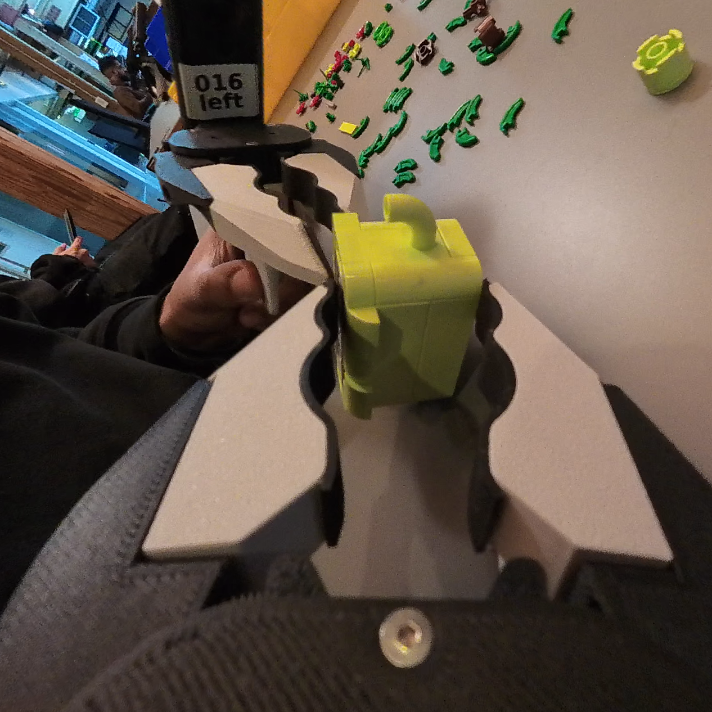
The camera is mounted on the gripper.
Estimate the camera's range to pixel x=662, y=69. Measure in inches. 5.4 in.
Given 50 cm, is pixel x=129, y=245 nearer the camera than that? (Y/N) N.
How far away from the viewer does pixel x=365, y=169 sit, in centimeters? 31.4 cm.
